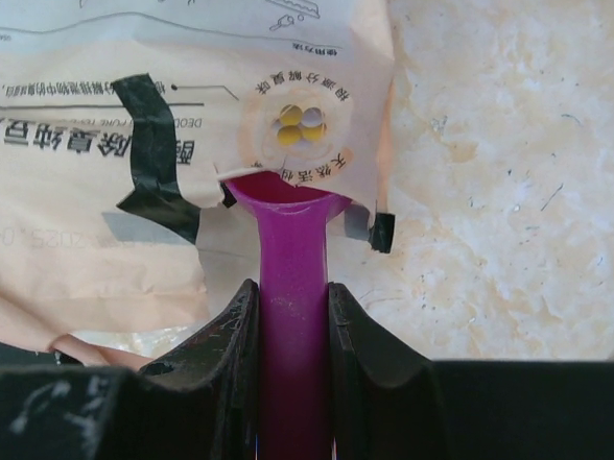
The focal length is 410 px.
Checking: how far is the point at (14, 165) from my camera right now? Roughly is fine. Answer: The depth is 154 millimetres.
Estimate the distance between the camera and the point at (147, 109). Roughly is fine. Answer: 147 millimetres.
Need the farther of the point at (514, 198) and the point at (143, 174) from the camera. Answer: It's the point at (514, 198).
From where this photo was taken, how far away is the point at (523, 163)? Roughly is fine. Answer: 278 millimetres from the camera.
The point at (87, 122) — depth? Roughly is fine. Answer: Close to 150 millimetres.
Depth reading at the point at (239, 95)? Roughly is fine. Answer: The point at (239, 95) sits about 143 millimetres away.
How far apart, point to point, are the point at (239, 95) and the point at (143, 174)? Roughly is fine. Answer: It comes to 45 millimetres.
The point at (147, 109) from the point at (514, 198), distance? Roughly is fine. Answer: My estimate is 242 millimetres.
